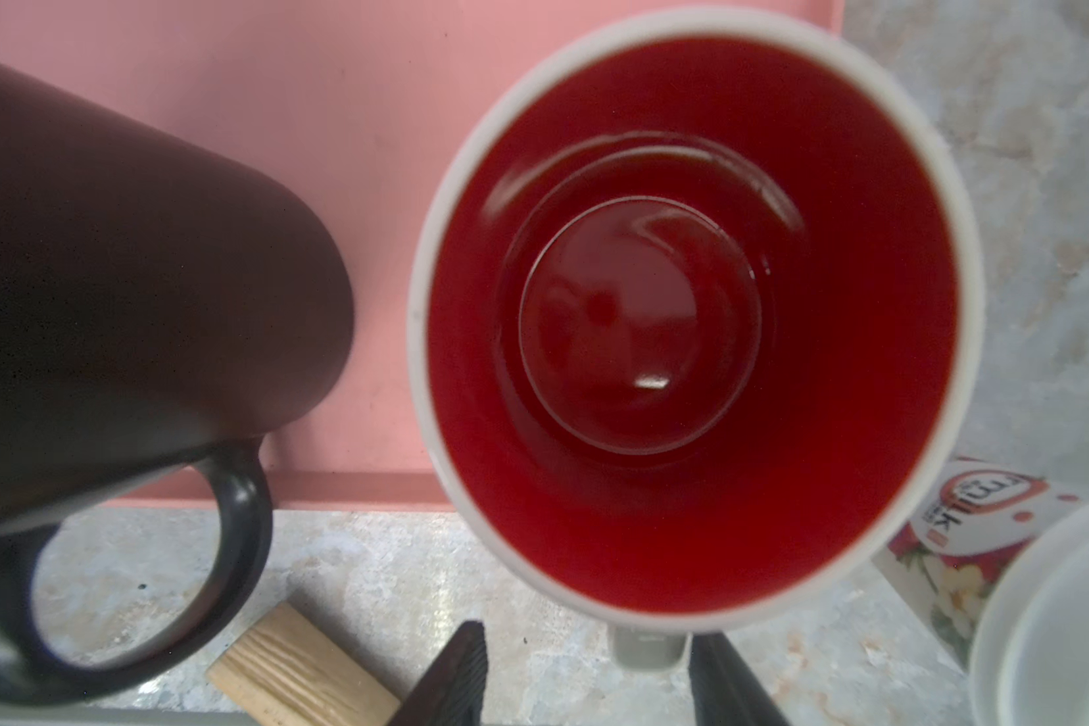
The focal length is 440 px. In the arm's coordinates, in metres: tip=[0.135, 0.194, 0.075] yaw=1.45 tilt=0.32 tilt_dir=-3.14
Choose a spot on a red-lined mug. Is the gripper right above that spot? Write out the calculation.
Red-lined mug: pixel (698, 291)
Going straight down, the gripper lands at: (590, 514)
Offset right in the picture ≈ 0.033 m
Offset up in the picture ≈ 0.072 m
Picture right, in the arm's axes = (cos(yaw), sin(yaw)) = (cos(1.45), sin(1.45)) = (0.121, 0.993)
Picture up, in the arm's axes = (-sin(yaw), cos(yaw)) = (-0.993, 0.121)
Move = offset right × picture right + offset up × picture up = 0.033 × (0.121, 0.993) + 0.072 × (-0.993, 0.121) = (-0.068, 0.041) m
Target = tip + move = (0.135, 0.194) + (-0.068, 0.041) = (0.067, 0.235) m
Length of the move = √((-0.068)² + 0.041²) = 0.079 m
Lined up (within 0.02 m)? 0.079 ≥ 0.02, so no
